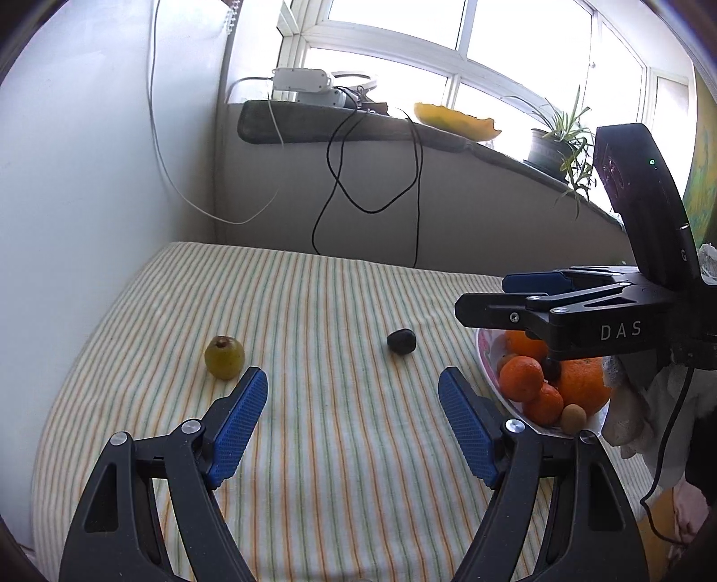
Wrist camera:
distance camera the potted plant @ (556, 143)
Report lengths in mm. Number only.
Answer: 439
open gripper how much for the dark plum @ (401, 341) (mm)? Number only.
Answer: 27
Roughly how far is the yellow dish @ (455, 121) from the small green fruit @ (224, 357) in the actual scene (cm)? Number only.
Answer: 56.6
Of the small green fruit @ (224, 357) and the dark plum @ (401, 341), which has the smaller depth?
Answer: small green fruit
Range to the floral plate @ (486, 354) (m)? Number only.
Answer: 0.228
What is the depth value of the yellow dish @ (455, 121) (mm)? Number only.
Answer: 447
